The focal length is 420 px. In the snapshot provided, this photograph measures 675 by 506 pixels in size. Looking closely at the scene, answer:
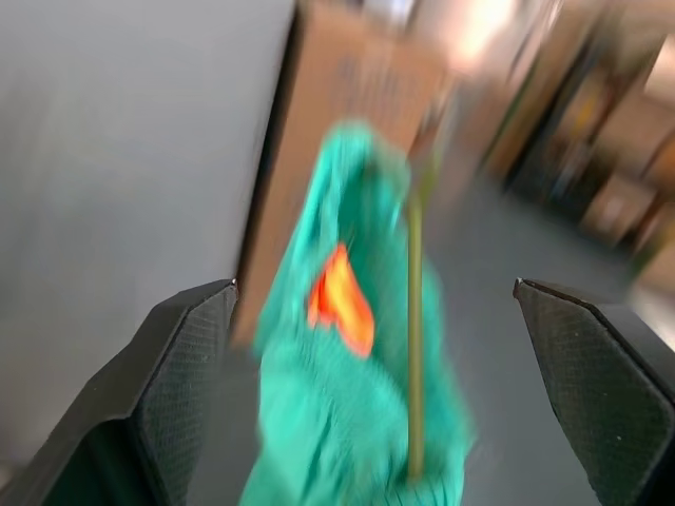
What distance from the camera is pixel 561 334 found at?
0.282ft

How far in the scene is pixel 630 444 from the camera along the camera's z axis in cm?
6.7

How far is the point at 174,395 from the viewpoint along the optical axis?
0.071m

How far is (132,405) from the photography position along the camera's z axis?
0.060 meters

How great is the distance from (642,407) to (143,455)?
78 mm

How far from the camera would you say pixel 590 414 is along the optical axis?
7.7 cm

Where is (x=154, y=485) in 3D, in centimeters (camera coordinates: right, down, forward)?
(-2.8, 3.7, 6.5)

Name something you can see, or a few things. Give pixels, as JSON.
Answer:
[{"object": "blurred shorts", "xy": [348, 422]}]

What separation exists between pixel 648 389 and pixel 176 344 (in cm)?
7.7

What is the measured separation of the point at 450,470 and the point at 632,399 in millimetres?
83

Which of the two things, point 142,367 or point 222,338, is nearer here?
point 142,367

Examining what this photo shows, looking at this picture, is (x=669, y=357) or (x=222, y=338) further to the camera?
(x=222, y=338)

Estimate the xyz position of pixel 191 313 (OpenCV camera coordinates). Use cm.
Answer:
(-2.7, 1.2, 7.9)

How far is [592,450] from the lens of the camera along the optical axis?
7.6cm

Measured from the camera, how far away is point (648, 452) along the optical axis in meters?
0.064

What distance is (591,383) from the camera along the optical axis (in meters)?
0.076

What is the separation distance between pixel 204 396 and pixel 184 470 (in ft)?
0.046
